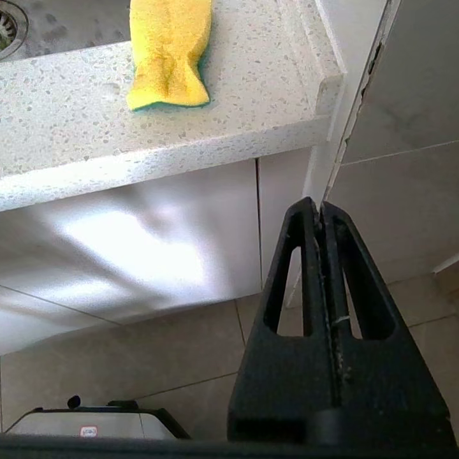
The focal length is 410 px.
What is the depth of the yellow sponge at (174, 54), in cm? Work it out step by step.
True size ≈ 5.0 cm
Edges: (133, 53), (200, 55)
Size in the image = √((200 - 133)² + (55 - 53)²) = 67 px
Distance from the camera = focal length × true size / size in the image = 410 × 5.0 / 67 = 30.6 cm
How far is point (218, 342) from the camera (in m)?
1.146
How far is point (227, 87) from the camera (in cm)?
31.2
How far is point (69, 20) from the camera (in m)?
0.625
